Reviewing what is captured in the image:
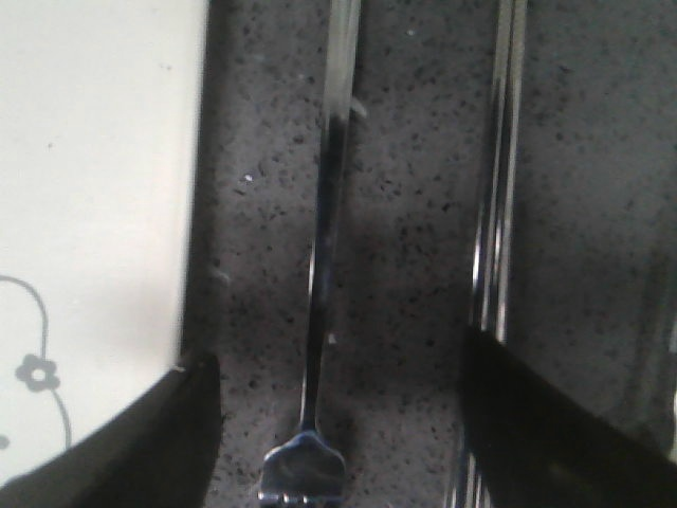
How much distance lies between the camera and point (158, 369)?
152 millimetres

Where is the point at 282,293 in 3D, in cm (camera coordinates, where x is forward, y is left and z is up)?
(15.5, 1.6, -1.6)

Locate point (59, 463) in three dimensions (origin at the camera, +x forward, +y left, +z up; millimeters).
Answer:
(73, 38, -31)

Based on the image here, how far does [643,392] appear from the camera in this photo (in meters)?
0.168

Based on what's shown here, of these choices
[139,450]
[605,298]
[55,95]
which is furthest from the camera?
[605,298]

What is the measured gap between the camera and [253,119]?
0.148 metres

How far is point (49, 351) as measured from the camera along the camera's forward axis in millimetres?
150

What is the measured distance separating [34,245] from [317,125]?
86 millimetres

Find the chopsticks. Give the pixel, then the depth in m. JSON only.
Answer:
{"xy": [498, 191], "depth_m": 0.156}

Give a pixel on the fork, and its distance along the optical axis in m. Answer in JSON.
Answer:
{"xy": [323, 266], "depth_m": 0.155}

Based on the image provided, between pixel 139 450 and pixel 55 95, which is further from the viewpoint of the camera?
pixel 55 95

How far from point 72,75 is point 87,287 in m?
0.058

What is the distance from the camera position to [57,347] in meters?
0.150

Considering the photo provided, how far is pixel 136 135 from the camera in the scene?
0.144 metres

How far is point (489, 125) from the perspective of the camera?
0.154 metres

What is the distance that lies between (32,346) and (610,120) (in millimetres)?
181

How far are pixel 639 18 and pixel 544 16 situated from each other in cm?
2.9

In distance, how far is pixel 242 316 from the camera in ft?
0.507

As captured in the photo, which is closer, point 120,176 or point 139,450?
point 139,450
